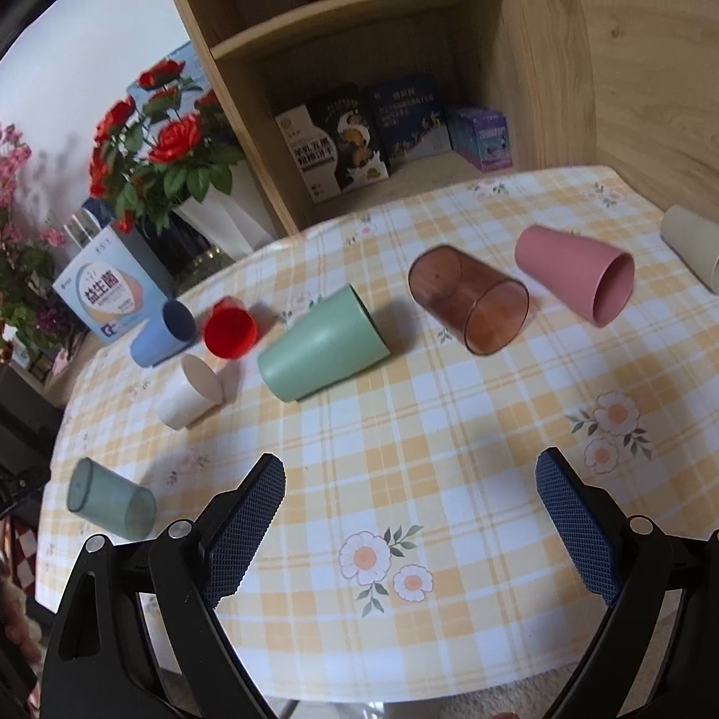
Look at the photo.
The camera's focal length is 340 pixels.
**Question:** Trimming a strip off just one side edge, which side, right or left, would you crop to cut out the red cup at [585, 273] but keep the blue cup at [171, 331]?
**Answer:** Right.

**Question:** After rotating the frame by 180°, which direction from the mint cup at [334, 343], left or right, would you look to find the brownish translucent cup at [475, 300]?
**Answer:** Left.

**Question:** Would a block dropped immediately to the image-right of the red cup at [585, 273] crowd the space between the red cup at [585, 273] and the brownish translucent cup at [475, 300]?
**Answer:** No.

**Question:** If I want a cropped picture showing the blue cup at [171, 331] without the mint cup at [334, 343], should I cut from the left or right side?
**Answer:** Right.

